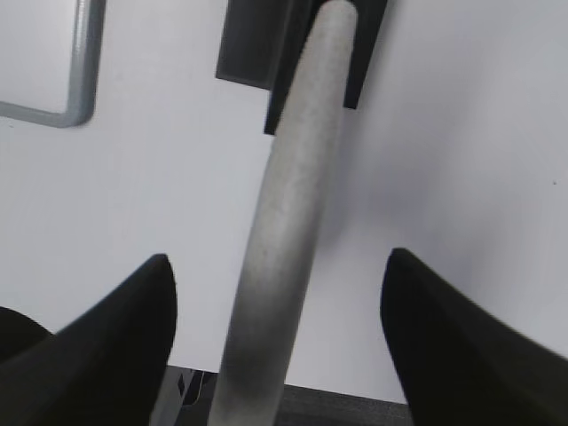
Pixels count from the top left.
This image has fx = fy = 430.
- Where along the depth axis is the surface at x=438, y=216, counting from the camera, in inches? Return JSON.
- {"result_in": 10.2}
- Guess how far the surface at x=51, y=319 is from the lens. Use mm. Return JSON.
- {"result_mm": 282}
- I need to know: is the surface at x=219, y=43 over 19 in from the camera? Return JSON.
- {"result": false}
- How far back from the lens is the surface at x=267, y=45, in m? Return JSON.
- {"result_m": 0.222}
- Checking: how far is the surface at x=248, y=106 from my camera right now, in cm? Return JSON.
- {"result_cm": 23.5}
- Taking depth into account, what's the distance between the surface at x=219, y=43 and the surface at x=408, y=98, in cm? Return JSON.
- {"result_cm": 10.4}
